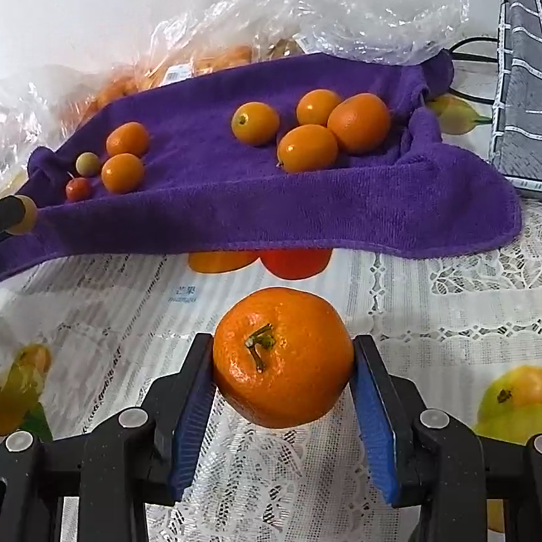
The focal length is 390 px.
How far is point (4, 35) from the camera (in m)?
0.507
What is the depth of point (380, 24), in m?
0.307
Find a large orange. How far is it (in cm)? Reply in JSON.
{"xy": [281, 347], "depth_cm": 9.8}
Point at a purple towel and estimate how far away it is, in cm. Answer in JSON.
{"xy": [421, 196], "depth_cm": 16.1}
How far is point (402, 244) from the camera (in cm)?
17.3
